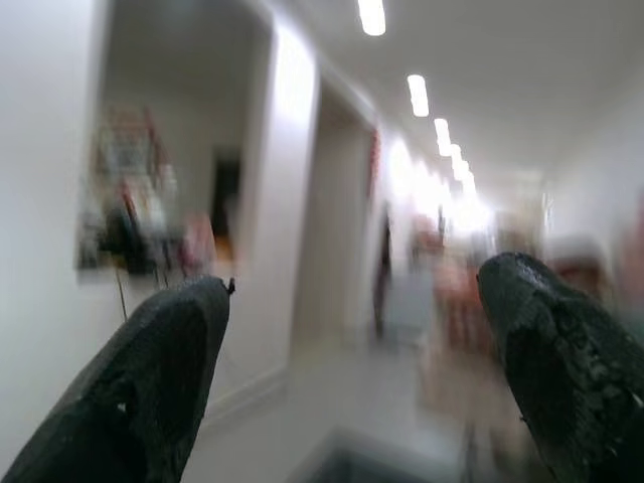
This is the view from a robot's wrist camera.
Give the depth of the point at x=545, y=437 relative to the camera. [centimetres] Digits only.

7.3

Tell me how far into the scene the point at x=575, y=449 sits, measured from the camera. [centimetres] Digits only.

6.6

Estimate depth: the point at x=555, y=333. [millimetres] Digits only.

70

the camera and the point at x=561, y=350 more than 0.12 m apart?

no

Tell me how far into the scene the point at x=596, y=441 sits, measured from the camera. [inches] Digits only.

2.5

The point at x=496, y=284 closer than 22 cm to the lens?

yes

